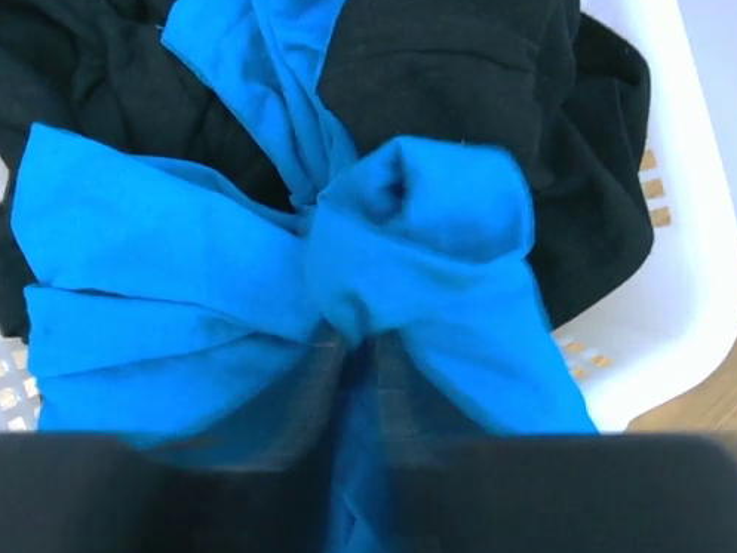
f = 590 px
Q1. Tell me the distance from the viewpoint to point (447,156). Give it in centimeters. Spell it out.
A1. thirteen centimetres

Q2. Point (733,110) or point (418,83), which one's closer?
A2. point (418,83)

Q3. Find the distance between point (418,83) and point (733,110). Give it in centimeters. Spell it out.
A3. twenty-four centimetres

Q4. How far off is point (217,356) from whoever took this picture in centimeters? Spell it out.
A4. sixteen centimetres

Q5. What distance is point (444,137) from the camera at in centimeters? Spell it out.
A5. fourteen centimetres

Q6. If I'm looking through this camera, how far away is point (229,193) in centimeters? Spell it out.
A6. seventeen centimetres

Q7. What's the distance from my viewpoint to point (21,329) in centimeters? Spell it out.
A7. nineteen centimetres

